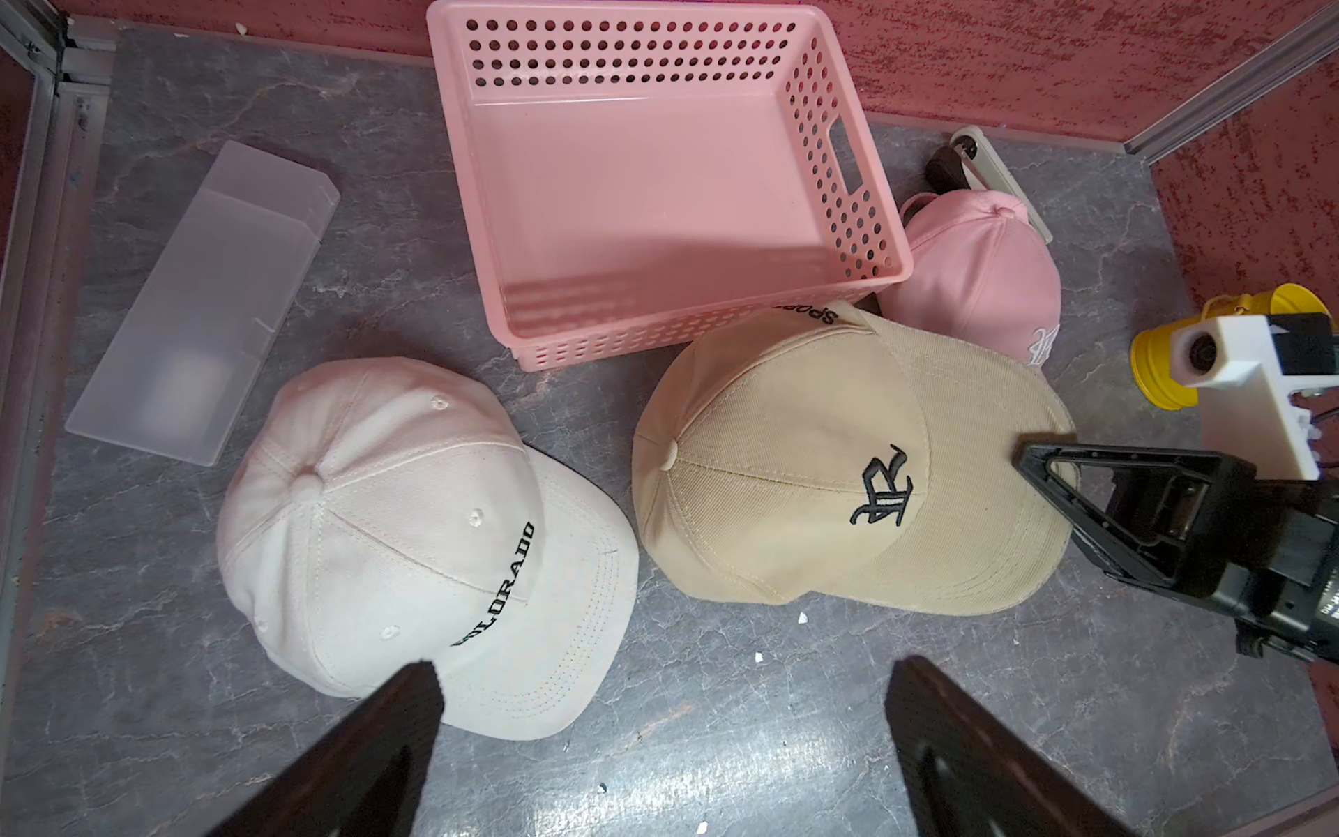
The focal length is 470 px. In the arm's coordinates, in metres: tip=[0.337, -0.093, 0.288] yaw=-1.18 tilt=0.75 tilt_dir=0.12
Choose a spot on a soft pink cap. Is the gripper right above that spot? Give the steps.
Soft pink cap: at (980, 283)
Where the gripper would land: (579, 583)
Error right in the picture ≈ 0.317 m
Error up in the picture ≈ 0.220 m
Picture right, in the arm's axes = (cos(yaw), sin(yaw)) = (cos(-1.18), sin(-1.18)) = (0.381, -0.925)
Picture up, in the arm's axes = (-sin(yaw), cos(yaw)) = (0.925, 0.381)
Move = error right · picture right + error up · picture up = 0.317 · (0.381, -0.925) + 0.220 · (0.925, 0.381) = (0.324, -0.209) m
Target = tip + move = (0.337, -0.093) + (0.324, -0.209) = (0.661, -0.302) m
Distance to move = √(0.324² + (-0.209)²) = 0.386 m
Lined up (within 0.02 m)? 0.386 ≥ 0.02, so no
